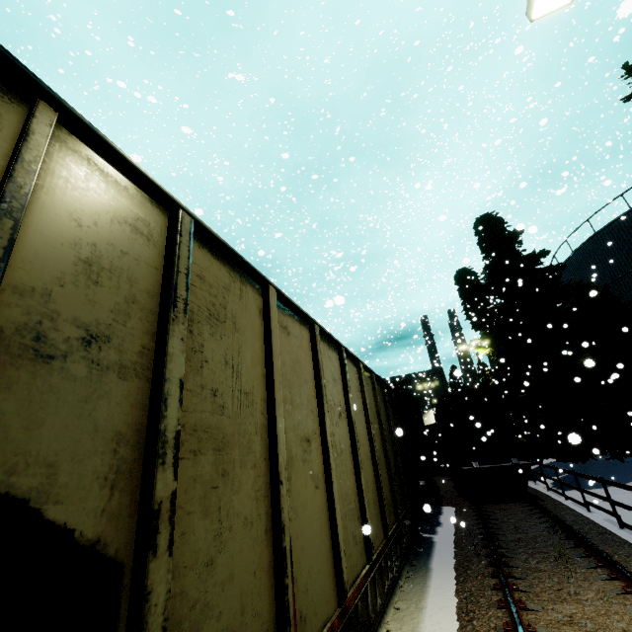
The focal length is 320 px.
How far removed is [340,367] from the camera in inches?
193

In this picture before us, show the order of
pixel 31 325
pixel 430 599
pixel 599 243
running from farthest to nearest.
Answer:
pixel 599 243 → pixel 430 599 → pixel 31 325

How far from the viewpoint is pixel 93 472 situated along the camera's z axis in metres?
1.24

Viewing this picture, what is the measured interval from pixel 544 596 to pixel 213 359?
7.68 m

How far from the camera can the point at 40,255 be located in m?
1.26

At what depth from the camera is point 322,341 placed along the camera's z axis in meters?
4.39

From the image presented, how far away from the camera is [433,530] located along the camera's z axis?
1080 cm

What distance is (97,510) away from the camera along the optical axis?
4.01 feet

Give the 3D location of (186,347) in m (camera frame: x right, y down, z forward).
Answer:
(-0.78, 0.19, 1.89)

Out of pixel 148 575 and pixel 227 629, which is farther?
pixel 227 629

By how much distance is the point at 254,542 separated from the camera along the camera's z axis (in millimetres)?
2031

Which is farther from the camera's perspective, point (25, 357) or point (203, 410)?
point (203, 410)

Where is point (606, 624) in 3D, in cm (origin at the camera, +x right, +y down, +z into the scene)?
(435, 462, 473)

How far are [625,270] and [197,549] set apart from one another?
24.5m

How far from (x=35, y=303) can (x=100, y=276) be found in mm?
315

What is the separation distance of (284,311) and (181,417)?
1.92 meters

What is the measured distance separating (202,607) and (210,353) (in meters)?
1.31

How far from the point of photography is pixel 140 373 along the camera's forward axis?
155 centimetres

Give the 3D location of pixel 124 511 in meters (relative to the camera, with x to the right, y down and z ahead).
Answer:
(-0.80, 0.81, 1.32)

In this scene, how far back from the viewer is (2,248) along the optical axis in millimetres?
1107

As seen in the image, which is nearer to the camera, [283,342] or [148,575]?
[148,575]

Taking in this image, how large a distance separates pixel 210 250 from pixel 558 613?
766cm

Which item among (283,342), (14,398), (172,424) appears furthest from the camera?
(283,342)
